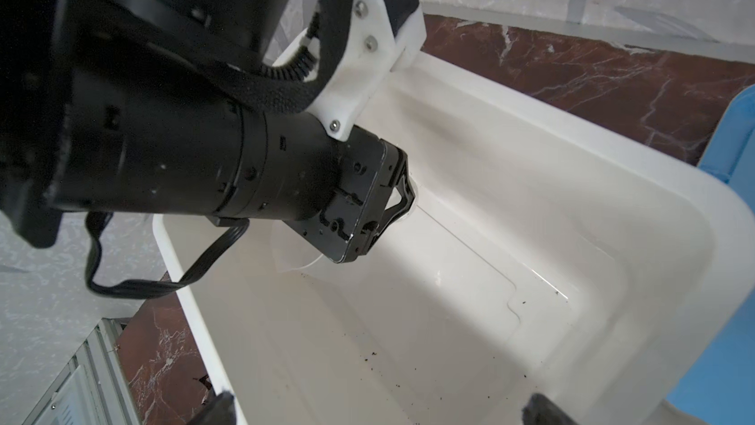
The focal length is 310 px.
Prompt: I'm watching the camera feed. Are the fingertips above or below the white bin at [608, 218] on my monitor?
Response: Below

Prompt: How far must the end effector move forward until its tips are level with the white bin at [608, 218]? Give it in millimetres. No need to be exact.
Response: Approx. 91 mm

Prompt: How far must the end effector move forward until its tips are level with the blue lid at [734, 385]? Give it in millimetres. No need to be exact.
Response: Approx. 81 mm

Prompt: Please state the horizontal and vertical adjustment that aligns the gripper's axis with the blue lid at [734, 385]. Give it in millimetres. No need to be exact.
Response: 253 mm right, 98 mm down

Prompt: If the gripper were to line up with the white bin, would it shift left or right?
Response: Right

